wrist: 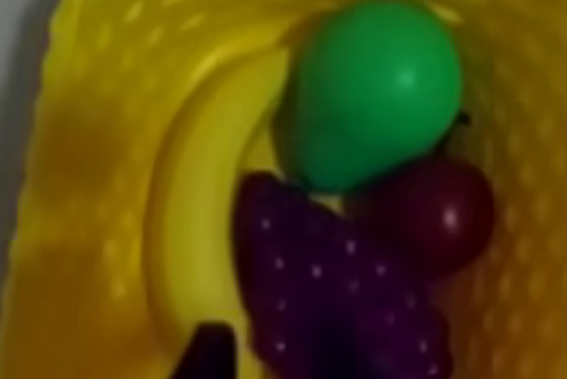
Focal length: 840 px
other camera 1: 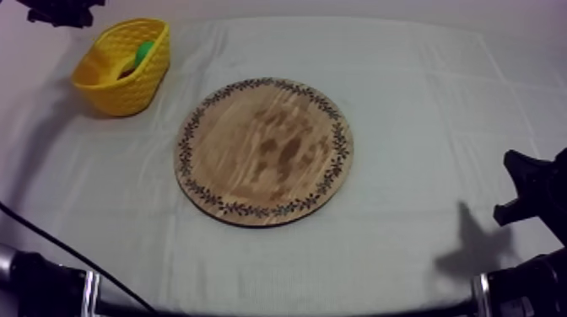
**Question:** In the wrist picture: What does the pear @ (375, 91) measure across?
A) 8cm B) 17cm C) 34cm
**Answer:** A

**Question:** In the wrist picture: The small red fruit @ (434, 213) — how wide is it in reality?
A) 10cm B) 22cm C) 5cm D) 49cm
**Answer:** C

